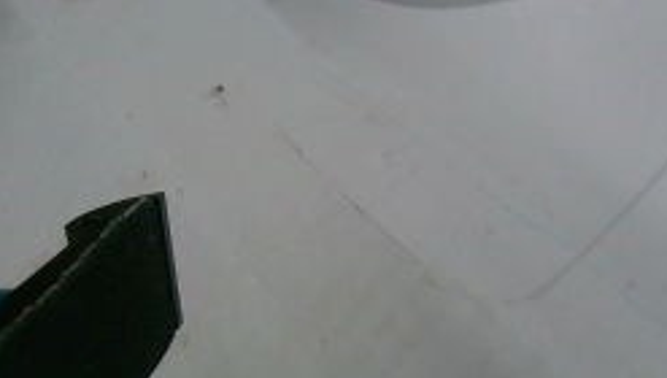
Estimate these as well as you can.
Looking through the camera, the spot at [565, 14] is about 24cm away.
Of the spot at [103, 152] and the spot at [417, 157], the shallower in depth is the spot at [417, 157].
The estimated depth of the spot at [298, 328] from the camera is 21cm.
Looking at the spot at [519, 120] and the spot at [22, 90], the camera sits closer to the spot at [519, 120].
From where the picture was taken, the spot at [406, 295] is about 20cm away.
